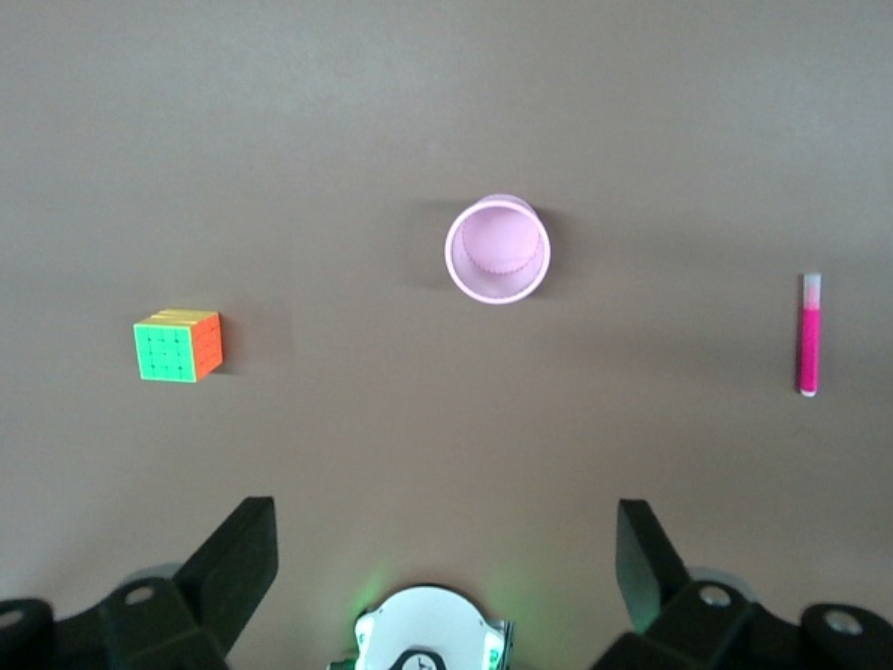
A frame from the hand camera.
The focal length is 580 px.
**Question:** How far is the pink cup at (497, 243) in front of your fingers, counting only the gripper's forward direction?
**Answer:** Roughly 42.8 cm ahead of the tips.

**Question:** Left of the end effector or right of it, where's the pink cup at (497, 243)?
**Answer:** I'm going with right.

